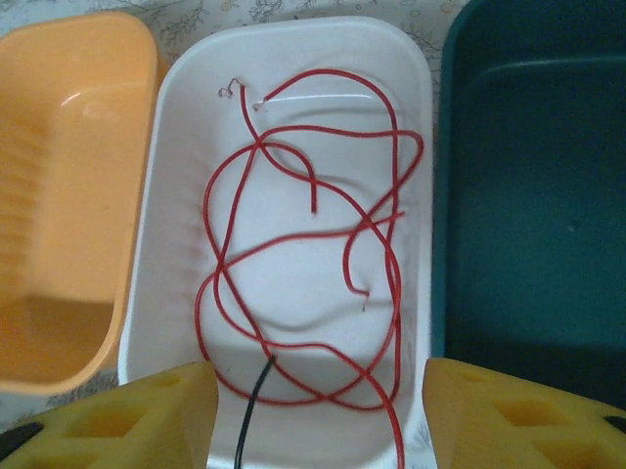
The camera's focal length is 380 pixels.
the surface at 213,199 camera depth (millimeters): 281
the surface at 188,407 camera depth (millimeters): 76
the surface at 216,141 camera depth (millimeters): 280
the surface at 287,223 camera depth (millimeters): 267
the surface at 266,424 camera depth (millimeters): 231
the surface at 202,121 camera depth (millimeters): 265
